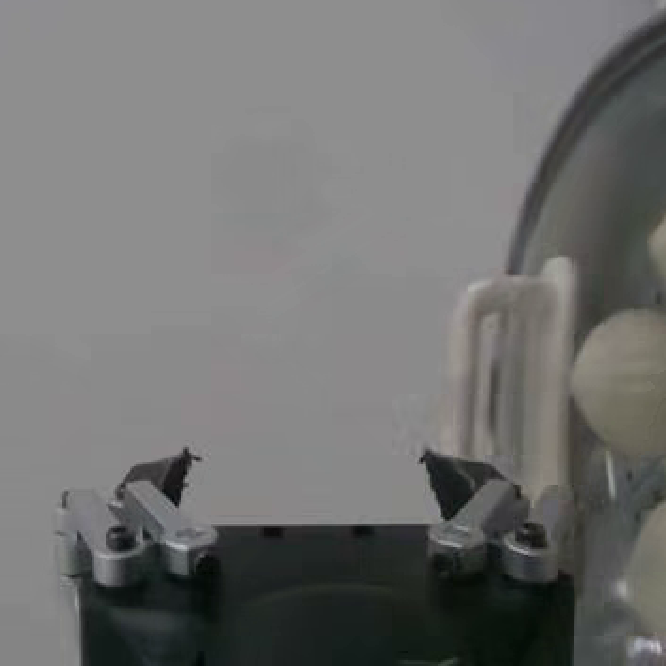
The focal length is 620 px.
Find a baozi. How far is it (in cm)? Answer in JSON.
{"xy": [642, 372], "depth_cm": 29.7}
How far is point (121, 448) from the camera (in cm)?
58.1
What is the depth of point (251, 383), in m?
0.592
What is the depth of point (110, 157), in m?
0.599
